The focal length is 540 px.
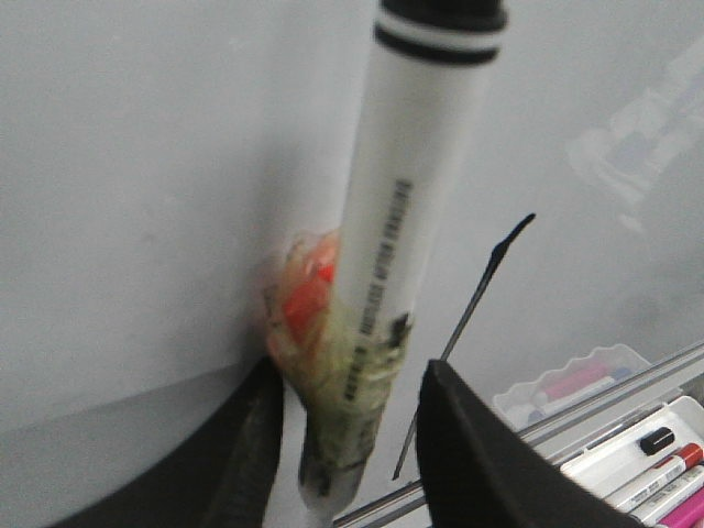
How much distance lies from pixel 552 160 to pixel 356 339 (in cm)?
7.2

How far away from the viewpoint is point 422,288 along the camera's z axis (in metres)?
0.140

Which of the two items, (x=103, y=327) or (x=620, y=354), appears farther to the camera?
(x=620, y=354)

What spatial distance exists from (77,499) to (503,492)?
0.055m

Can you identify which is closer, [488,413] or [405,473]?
[488,413]

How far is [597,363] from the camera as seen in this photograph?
0.890 ft

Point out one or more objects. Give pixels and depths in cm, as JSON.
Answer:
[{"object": "white marker", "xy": [407, 197], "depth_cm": 7.7}]

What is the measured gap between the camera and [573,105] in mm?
123

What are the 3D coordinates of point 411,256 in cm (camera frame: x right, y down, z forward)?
(0.9, 0.2, 8.5)

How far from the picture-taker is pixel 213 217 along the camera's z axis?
0.296ft

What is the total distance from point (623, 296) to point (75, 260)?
0.211 m

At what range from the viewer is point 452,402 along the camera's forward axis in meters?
0.101

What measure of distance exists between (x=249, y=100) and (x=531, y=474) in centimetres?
6.6

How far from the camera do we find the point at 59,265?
82 mm

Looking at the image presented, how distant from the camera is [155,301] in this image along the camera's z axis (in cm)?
9.5

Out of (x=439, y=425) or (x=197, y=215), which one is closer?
(x=197, y=215)

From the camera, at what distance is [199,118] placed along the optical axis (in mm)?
78

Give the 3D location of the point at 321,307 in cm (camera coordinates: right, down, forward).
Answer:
(-0.6, 1.2, 10.3)
